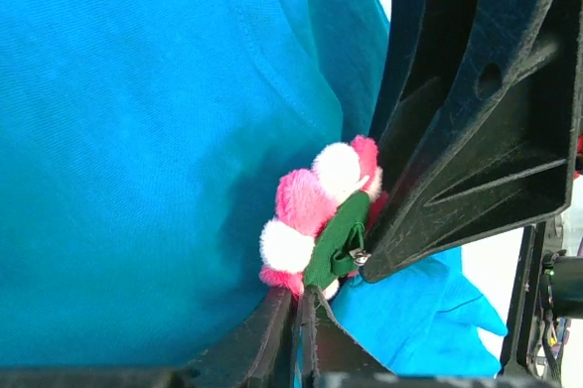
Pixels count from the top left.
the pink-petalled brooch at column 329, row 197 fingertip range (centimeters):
3.8
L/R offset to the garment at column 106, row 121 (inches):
2.0 to the left
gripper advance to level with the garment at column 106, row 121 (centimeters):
1.7
